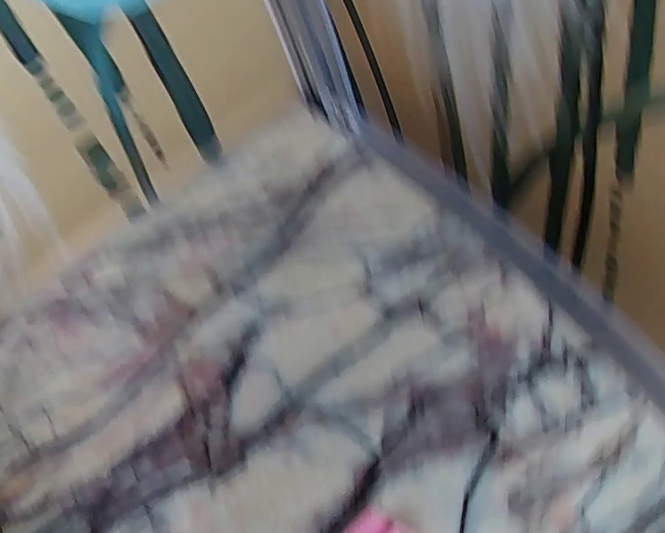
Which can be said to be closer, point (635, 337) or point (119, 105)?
point (635, 337)

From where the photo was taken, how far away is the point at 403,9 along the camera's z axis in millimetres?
392

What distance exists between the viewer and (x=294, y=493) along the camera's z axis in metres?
0.325

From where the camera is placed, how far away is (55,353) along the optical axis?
0.423 metres

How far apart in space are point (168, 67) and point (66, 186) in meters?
0.131

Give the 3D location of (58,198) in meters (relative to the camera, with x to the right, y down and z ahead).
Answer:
(-0.226, -0.060, 0.462)

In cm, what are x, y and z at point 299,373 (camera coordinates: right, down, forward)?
(-2.0, 6.6, 37.0)

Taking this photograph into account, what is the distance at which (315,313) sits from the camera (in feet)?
1.293

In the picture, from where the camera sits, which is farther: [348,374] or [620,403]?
[348,374]

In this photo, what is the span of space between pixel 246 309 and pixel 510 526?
0.226m

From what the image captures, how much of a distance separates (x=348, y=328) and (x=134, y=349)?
154 mm

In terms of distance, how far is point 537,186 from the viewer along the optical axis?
39.6cm

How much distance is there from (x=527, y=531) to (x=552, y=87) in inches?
9.63

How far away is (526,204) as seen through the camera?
423 millimetres

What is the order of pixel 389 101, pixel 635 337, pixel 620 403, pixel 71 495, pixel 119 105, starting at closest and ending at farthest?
1. pixel 620 403
2. pixel 71 495
3. pixel 635 337
4. pixel 119 105
5. pixel 389 101

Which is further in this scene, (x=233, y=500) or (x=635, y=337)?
(x=635, y=337)

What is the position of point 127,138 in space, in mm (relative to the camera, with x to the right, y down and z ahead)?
(-167, -109, 472)

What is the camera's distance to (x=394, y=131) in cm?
53.6

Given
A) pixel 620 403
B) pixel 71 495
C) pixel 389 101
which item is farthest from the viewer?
pixel 389 101

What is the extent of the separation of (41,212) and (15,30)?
16.3 cm

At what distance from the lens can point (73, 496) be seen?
1.142 feet

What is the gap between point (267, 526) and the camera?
0.316 metres

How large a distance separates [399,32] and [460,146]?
0.324 ft
